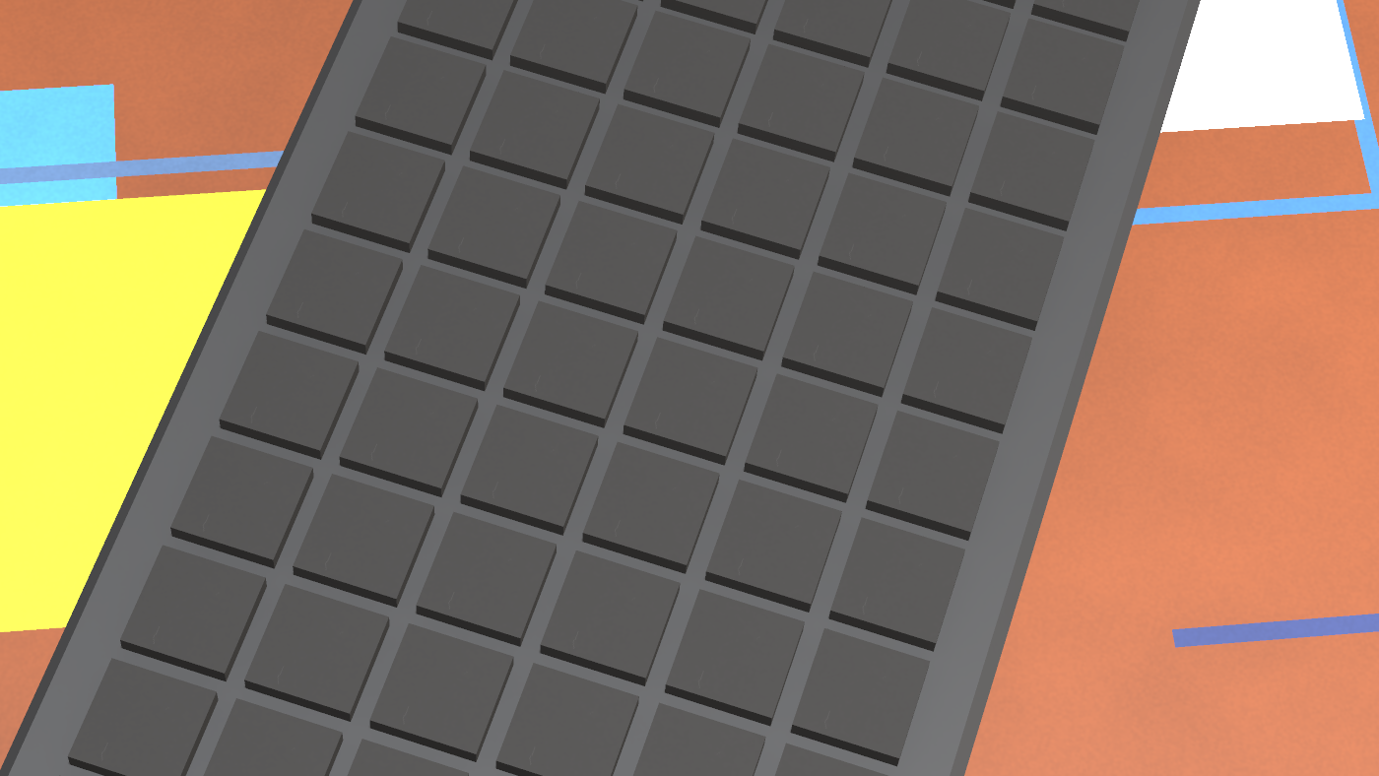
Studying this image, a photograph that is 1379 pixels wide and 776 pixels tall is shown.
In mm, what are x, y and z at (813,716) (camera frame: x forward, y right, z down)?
(480, 18, 47)

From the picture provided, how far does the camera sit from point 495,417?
0.501 meters

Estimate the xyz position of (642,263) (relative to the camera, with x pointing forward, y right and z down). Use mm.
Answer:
(515, -7, -19)

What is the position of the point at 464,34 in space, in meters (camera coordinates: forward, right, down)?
(0.533, -0.036, -0.056)

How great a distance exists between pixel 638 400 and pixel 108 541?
0.081 meters

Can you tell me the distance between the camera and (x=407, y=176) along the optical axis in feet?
1.707

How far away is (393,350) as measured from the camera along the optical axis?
50.5 cm

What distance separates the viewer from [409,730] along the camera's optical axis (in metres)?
0.476

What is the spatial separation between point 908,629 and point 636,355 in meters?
0.061

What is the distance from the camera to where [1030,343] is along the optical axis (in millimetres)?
512

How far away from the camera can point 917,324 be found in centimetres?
51.5

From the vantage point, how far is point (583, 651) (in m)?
0.483

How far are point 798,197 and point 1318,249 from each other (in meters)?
0.087

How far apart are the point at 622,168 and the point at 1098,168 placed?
0.076 meters

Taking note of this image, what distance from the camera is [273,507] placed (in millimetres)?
492

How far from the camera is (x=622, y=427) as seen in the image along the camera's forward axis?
504 mm

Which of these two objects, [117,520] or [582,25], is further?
[582,25]

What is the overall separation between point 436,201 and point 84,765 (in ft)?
0.348

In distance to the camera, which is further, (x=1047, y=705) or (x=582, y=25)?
(x=582, y=25)

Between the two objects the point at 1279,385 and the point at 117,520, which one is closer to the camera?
the point at 117,520

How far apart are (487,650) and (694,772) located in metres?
0.035
